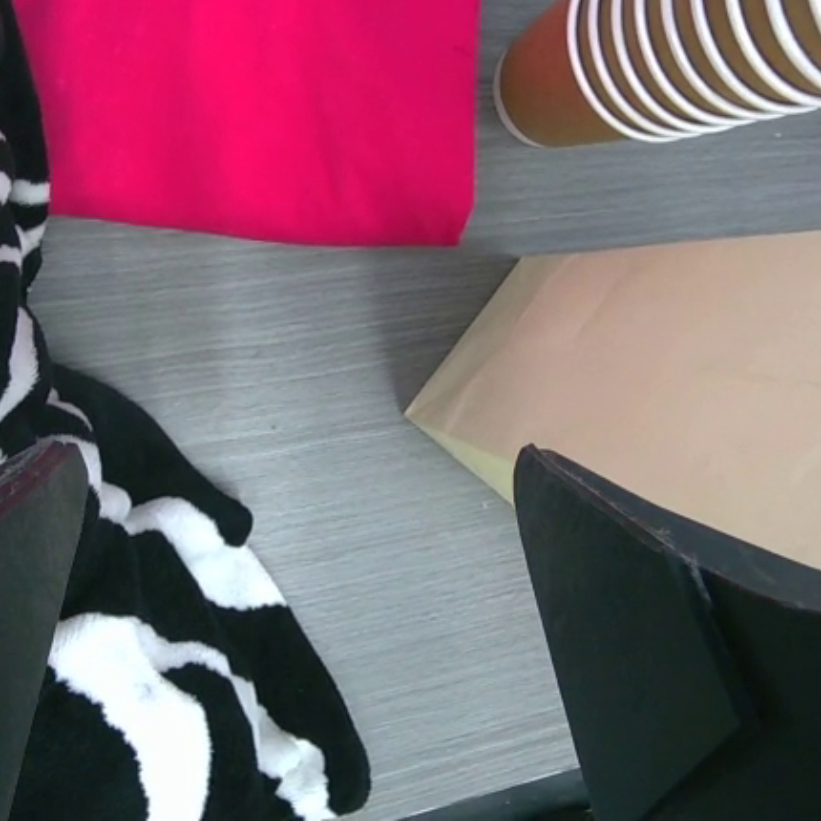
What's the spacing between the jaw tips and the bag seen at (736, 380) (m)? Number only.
0.152

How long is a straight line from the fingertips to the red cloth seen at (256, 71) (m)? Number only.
0.248

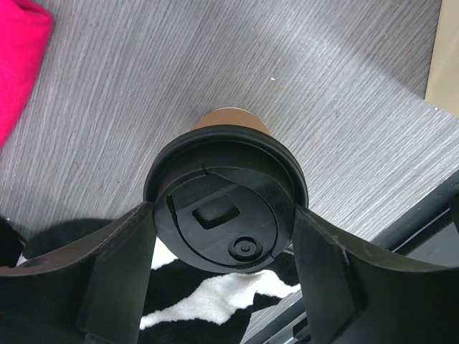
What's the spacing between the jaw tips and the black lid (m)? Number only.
0.024

